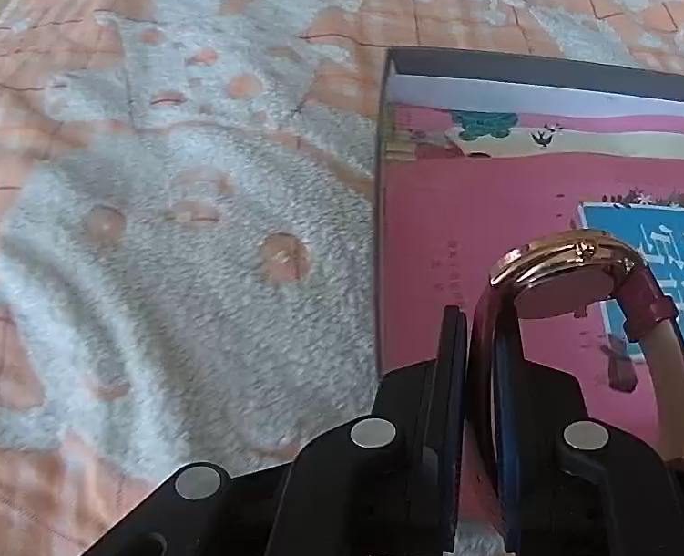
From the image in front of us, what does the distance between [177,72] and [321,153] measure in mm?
117

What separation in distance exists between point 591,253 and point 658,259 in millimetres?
163

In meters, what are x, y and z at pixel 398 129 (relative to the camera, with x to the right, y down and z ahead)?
(0.029, -0.078, 0.287)

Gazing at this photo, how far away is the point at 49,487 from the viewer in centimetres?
18.7

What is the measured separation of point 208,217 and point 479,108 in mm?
159

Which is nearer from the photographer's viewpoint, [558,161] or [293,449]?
[293,449]

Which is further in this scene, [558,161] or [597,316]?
[558,161]

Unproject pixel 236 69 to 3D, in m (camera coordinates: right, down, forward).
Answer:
(-0.067, -0.119, 0.313)

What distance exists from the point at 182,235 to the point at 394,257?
9.8cm

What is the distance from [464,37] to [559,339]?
22.4cm

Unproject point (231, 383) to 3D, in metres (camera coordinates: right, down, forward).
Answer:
(-0.043, 0.041, 0.211)

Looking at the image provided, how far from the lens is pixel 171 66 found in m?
0.319

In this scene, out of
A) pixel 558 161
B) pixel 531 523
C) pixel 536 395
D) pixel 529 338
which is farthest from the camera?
pixel 558 161

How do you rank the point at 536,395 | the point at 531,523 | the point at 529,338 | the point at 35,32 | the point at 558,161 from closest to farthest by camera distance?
the point at 531,523 < the point at 536,395 < the point at 529,338 < the point at 558,161 < the point at 35,32

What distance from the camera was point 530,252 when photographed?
4.35 inches

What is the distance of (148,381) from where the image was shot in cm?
20.3

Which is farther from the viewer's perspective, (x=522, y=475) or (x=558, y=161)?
(x=558, y=161)

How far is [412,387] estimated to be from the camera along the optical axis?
0.297 feet

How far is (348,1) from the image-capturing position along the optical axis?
36.4 cm

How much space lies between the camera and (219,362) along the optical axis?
0.215 metres

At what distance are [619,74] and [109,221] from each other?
283 millimetres

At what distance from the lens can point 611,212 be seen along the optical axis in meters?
0.252

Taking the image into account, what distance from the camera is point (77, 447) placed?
19.5cm
